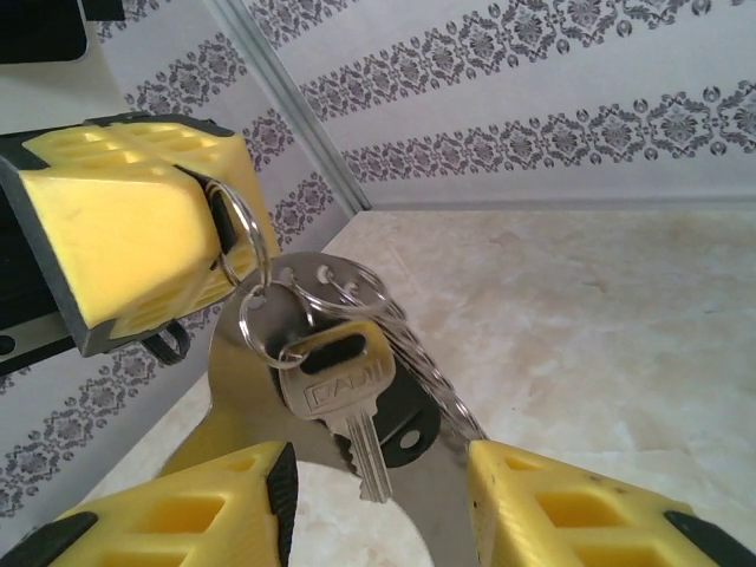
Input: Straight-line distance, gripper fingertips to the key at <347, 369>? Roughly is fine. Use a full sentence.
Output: Measured at the fingertips, my distance to the key at <347, 369> is 0.02 metres.
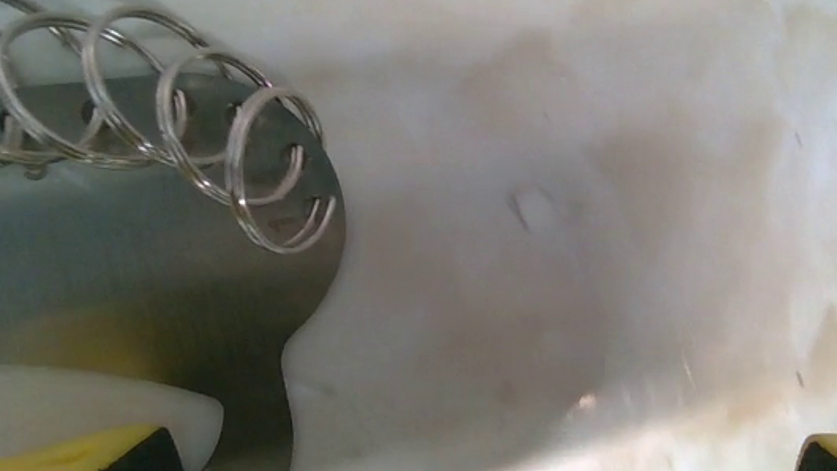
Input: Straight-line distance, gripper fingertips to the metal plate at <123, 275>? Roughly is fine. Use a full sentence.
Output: Measured at the fingertips, my distance to the metal plate at <123, 275> is 0.06 metres.
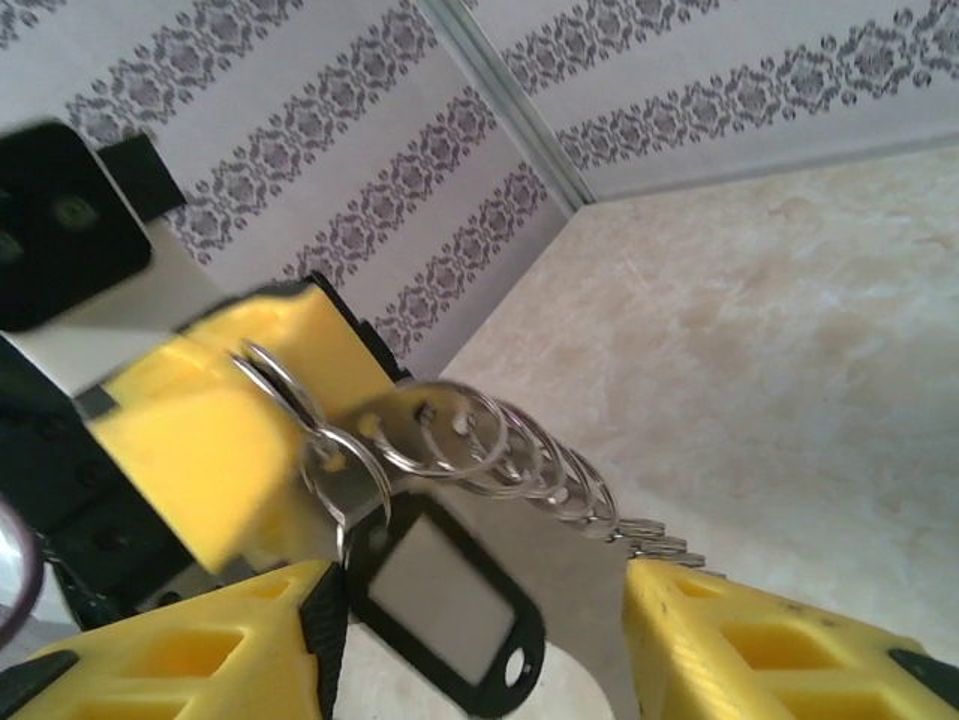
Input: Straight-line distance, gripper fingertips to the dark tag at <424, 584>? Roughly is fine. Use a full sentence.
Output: Measured at the fingertips, my distance to the dark tag at <424, 584> is 0.03 metres.
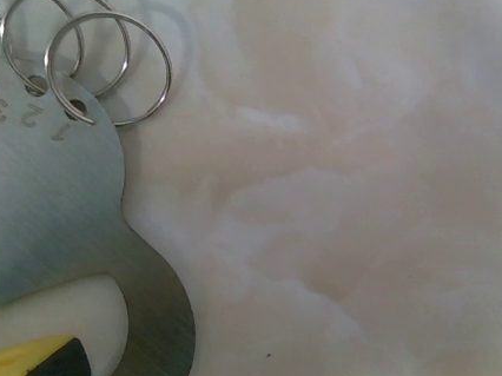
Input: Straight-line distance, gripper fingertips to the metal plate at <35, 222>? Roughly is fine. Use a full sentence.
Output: Measured at the fingertips, my distance to the metal plate at <35, 222> is 0.06 metres.
